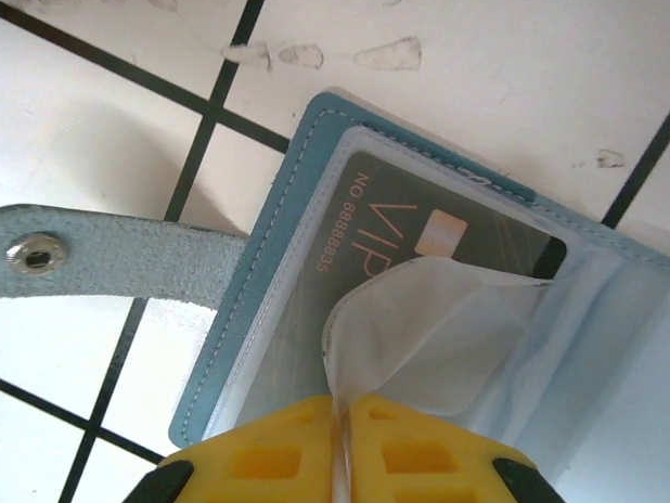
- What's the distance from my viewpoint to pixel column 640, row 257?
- 0.102 metres
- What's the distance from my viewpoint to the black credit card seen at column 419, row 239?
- 0.105 metres
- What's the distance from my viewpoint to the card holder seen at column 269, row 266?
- 0.109 metres
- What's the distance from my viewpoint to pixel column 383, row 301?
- 0.107 metres
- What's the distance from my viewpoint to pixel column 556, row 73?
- 0.099 metres
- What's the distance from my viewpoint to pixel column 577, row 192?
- 0.103 metres
